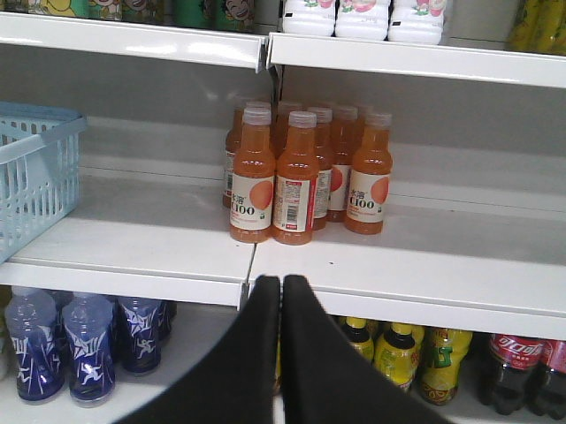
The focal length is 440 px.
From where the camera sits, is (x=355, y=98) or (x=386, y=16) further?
(x=355, y=98)

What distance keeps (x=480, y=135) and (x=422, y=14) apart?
38.9 centimetres

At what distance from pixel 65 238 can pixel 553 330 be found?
26.14 inches

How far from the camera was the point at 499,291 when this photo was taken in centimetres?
59.2

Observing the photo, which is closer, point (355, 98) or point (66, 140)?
point (66, 140)

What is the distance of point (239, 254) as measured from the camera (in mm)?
627

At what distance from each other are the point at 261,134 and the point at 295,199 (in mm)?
106

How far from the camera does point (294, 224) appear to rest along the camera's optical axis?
65.6 cm

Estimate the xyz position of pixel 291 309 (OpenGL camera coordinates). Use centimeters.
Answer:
(0.2, -2.4, -9.6)

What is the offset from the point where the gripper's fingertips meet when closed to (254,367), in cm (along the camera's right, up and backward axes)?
(-0.4, 0.2, 4.7)

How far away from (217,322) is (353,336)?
380 millimetres

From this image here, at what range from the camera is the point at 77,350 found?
68.9 cm

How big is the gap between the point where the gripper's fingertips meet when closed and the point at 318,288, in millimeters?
454

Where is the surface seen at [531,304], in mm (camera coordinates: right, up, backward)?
(323, -136, -568)

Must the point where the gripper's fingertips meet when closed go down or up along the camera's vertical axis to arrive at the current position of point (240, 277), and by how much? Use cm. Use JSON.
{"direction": "down", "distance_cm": 7.4}

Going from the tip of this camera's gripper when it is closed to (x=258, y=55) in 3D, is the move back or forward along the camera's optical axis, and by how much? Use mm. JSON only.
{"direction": "forward", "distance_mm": 333}

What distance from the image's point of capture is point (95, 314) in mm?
680

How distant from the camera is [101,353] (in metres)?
0.705

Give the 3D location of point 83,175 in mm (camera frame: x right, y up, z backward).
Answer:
(-394, 47, -881)

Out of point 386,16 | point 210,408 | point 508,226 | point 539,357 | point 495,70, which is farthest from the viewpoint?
point 508,226

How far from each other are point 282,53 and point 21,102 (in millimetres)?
640

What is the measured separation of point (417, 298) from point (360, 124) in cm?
30.3

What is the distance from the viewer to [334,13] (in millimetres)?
536

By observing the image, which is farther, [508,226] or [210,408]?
[508,226]

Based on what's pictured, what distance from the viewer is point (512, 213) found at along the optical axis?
2.828 feet

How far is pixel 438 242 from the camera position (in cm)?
72.1

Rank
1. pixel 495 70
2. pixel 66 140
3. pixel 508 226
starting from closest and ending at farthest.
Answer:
pixel 495 70 → pixel 66 140 → pixel 508 226
